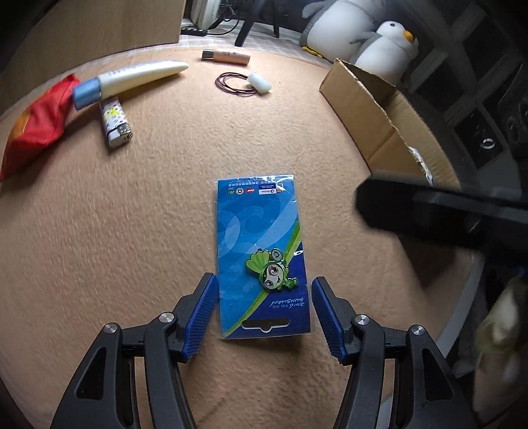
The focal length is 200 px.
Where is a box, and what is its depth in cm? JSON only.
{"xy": [385, 128], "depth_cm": 17.7}
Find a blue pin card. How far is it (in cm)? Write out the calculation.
Position in the image: (261, 258)
Edge pixels: (218, 259), (302, 254)
Apparent span = √((302 - 218)² + (259 - 254)²) = 84 px
True span ≈ 5.4 cm
Depth = focal length · true span / apparent span = 200 · 5.4 / 84 = 12.9 cm
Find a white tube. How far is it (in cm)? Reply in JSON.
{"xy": [138, 72], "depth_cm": 13.6}
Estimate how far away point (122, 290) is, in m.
0.10
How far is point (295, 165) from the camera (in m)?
0.18
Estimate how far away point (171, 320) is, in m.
0.07
